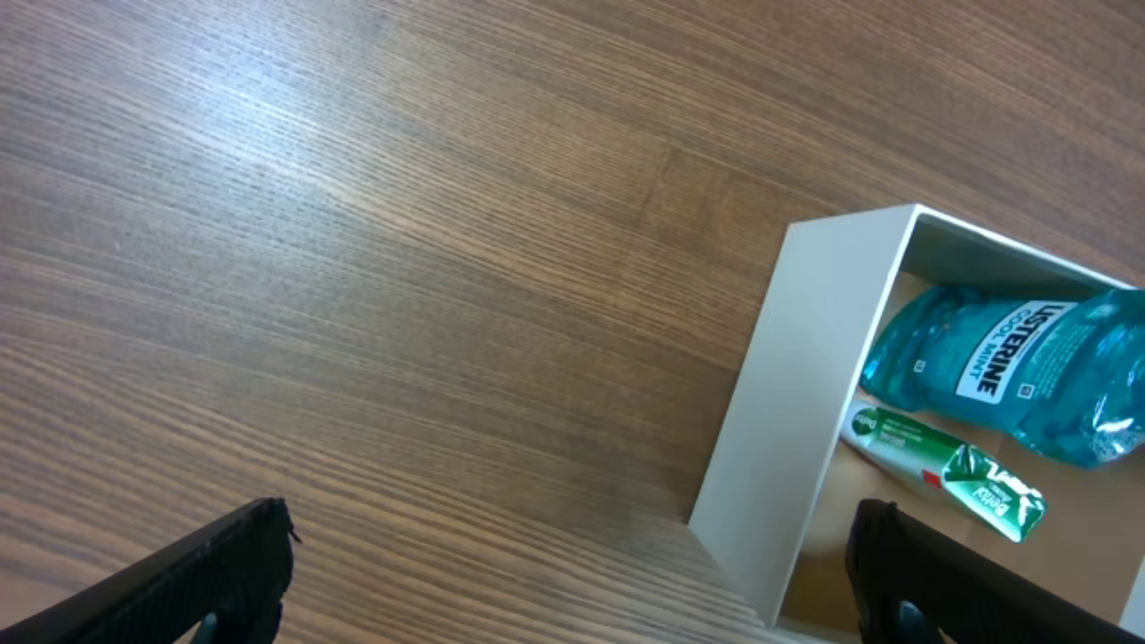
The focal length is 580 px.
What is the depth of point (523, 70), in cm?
30.7
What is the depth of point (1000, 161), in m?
0.35
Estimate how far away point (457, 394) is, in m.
0.31
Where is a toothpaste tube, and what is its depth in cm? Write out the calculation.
Position in the image: (932, 458)
Edges: (931, 487), (958, 440)
Apparent size = √((958 - 931)² + (487 - 440)²) = 54 px
True size ≈ 2.4 cm
Distance = focal length · true size / apparent size = 580 · 2.4 / 54 = 25.8 cm
